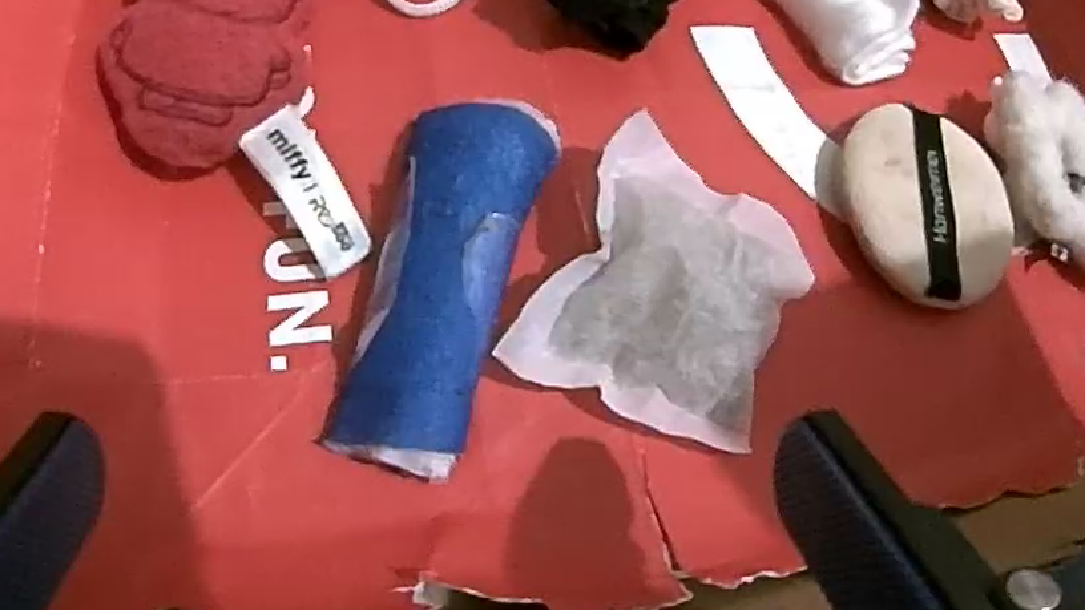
If the blue roll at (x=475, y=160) stays put and the red sponge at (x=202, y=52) is nudged so they touch, which way is the red sponge nudged, left or right, as the camera sees it? Answer: right
If this image were shown on a transparent display and viewed from its front, is the blue roll to the right or left of the red sponge? Answer: right
